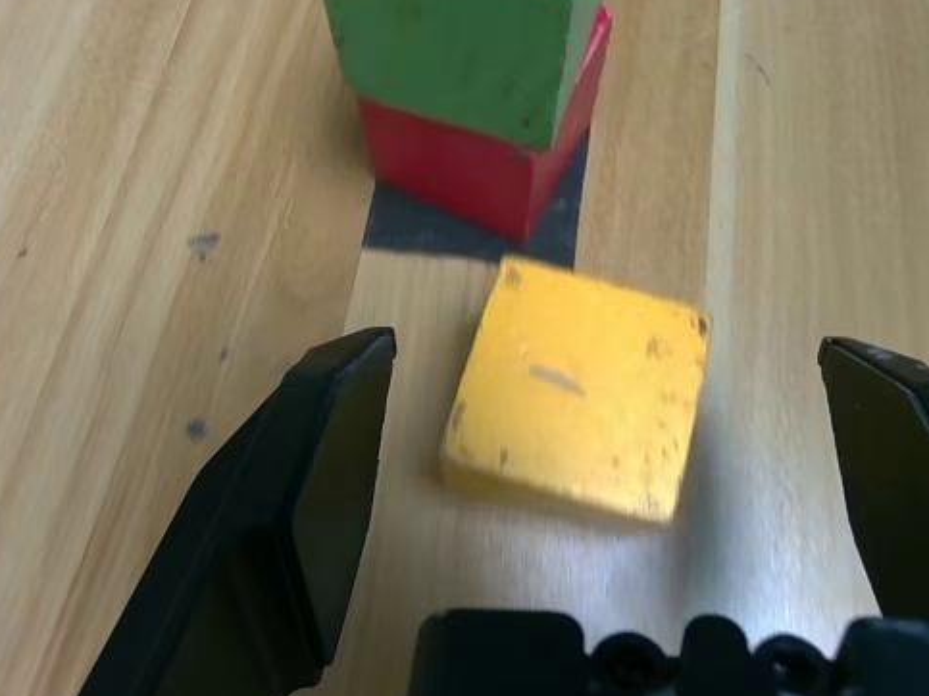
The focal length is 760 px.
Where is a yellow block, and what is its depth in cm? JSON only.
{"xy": [574, 408], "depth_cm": 12.6}
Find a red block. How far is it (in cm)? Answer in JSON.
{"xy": [479, 177], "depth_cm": 15.8}
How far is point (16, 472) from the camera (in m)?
0.151
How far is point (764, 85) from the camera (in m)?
0.203
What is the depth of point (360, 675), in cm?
14.3
